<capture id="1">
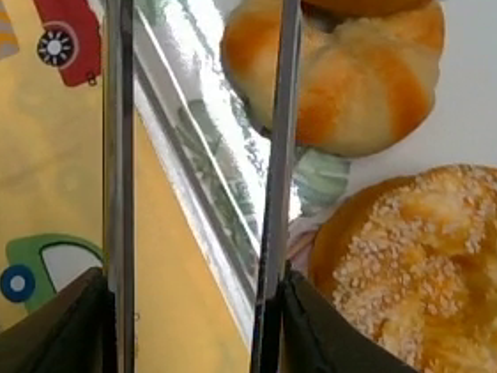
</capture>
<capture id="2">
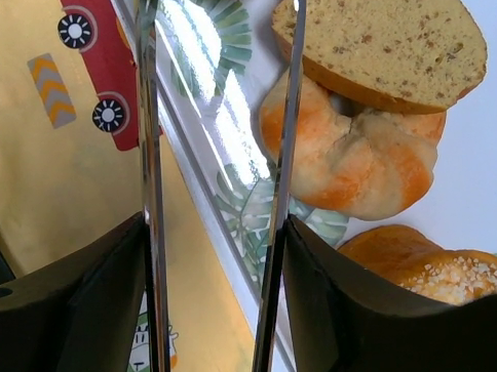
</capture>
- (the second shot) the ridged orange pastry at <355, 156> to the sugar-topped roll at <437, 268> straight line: 0.072 metres
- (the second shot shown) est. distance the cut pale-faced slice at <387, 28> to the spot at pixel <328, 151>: 0.071 metres
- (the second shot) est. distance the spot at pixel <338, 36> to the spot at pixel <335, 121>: 0.046 metres
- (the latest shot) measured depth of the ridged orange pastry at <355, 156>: 0.220 metres
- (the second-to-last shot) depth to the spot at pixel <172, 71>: 0.365 metres
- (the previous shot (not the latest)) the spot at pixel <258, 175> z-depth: 0.370 metres
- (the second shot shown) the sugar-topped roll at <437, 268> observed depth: 0.213 metres
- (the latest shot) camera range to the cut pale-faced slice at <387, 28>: 0.211 metres
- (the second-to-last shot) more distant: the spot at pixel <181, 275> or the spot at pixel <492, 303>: The spot at pixel <181, 275>
